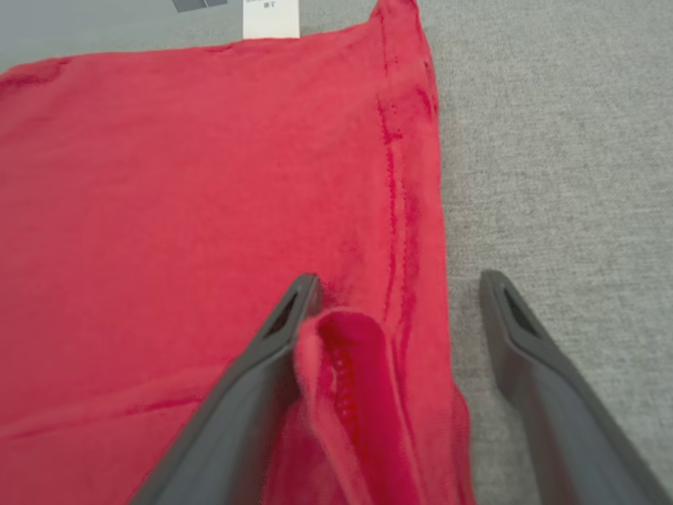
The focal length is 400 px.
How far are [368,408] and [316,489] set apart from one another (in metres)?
0.018

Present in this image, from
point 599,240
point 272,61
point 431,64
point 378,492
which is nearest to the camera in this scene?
point 378,492

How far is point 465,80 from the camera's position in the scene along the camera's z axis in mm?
154

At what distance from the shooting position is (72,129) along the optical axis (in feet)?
0.580

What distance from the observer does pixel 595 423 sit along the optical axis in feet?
0.197

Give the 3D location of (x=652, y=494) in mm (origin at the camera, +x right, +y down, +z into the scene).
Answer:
(44, 34, 50)

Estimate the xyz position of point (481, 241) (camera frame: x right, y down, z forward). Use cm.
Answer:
(4.0, -0.3, 10.8)

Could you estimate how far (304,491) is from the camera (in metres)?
0.081

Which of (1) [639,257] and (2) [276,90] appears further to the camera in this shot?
(2) [276,90]

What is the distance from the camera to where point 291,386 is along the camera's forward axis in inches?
3.37

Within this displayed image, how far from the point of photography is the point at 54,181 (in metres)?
0.158

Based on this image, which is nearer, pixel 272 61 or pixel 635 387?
pixel 635 387

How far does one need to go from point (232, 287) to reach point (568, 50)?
16.0cm

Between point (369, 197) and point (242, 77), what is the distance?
95 mm

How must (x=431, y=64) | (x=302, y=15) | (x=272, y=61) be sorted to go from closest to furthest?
(x=431, y=64) → (x=272, y=61) → (x=302, y=15)

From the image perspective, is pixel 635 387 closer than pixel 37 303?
Yes

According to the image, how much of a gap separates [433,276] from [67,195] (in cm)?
13.3

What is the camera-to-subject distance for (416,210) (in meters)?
0.112

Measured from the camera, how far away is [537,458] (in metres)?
0.067

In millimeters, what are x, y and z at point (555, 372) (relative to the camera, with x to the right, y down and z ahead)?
(40, 22, 70)

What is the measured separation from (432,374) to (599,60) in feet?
0.479

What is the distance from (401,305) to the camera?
0.321 feet

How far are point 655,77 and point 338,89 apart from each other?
0.120 meters
